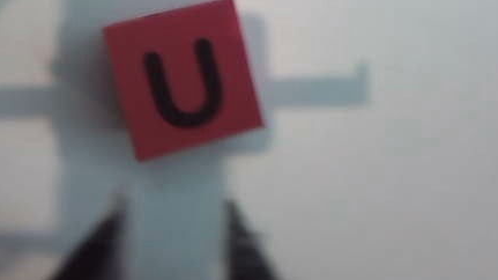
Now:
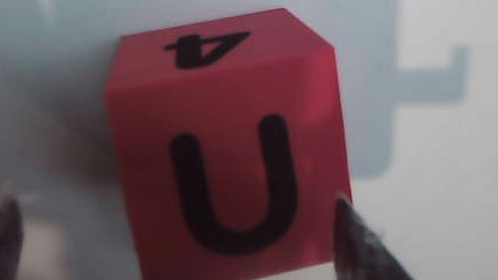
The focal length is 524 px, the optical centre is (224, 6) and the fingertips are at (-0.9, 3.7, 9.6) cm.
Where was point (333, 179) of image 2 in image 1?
[242, 78]
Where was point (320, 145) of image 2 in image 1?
[231, 56]
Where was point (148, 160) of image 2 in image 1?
[130, 68]
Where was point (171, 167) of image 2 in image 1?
[144, 72]
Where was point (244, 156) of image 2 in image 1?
[186, 64]
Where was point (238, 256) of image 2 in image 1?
[189, 129]
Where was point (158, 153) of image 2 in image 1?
[136, 64]
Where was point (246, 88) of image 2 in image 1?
[185, 23]
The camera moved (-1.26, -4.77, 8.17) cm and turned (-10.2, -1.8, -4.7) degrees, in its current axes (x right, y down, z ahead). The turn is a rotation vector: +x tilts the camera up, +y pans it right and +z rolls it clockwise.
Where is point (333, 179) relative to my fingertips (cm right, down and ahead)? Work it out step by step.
In image 1: (242, 78)
Lens distortion: small
With the camera's turn undone = (242, 78) rotated by (10.2, 1.8, 4.7) degrees = (256, -14)
Shift in y = -14 - 179 = -193 px
Pixels from centre = -14 - 6 = -20 px
Depth = (focal length × move down - pixels from centre × move ahead) / shift = (524 × (-4.77) - (-20) × 8.17) / (-193) = (-2499.48 - (-163.4)) / (-193) = -2336.08 / (-193) = 12.1 cm
Right of the camera = (x - centre x) × depth / focal length = (333 - 224) × 12.1 / 524 = 2.5 cm
Down from the camera = (y - centre y) × depth / focal length = (179 - 6) × 12.1 / 524 = 4.0 cm
Offset = (right, down, depth) - fingertips = (2.5, 4.0, 12.1) - (-0.9, 3.7, 9.6) = (3.4, 0.3, 2.5) cm
If I closed now, would that point be between the fingertips? no
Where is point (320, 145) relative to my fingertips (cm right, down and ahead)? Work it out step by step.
In image 1: (231, 56)
Lens distortion: small
With the camera's turn undone = (231, 56) rotated by (10.2, 1.8, 4.7) degrees = (247, -36)
Shift in y = -36 - 145 = -181 px
Pixels from centre = -36 - 6 = -42 px
Depth = (focal length × move down - pixels from centre × move ahead) / shift = (524 × (-4.77) - (-42) × 8.17) / (-181) = (-2499.48 - (-343.14)) / (-181) = -2156.34 / (-181) = 11.9 cm
Right of the camera = (x - centre x) × depth / focal length = (320 - 224) × 11.9 / 524 = 2.2 cm
Down from the camera = (y - centre y) × depth / focal length = (145 - 6) × 11.9 / 524 = 3.2 cm
Offset = (right, down, depth) - fingertips = (2.2, 3.2, 11.9) - (-0.9, 3.7, 9.6) = (3.1, -0.5, 2.3) cm
If I closed now, would that point be between the fingertips? no
